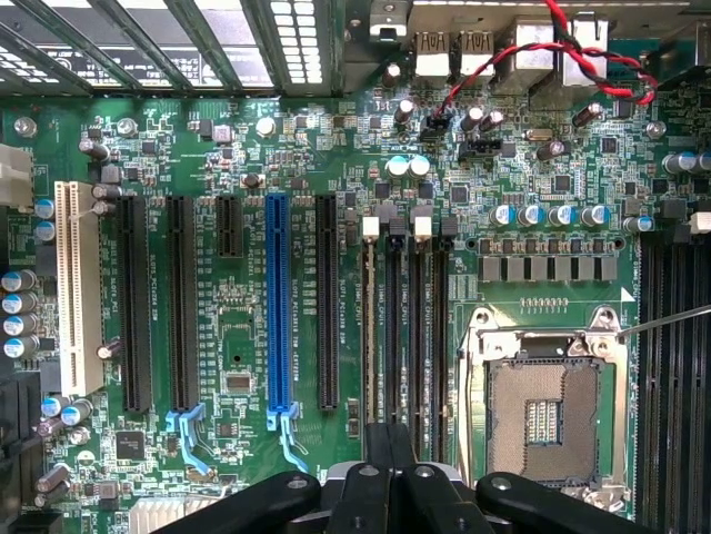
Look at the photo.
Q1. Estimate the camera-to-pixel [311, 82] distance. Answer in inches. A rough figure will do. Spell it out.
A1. seven inches

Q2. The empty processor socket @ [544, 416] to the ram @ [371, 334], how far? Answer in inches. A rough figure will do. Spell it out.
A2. three inches

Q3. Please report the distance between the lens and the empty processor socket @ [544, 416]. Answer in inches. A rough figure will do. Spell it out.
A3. eight inches

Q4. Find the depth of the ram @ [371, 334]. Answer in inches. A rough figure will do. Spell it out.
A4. eight inches

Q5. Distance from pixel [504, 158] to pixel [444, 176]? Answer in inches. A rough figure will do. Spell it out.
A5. one inch

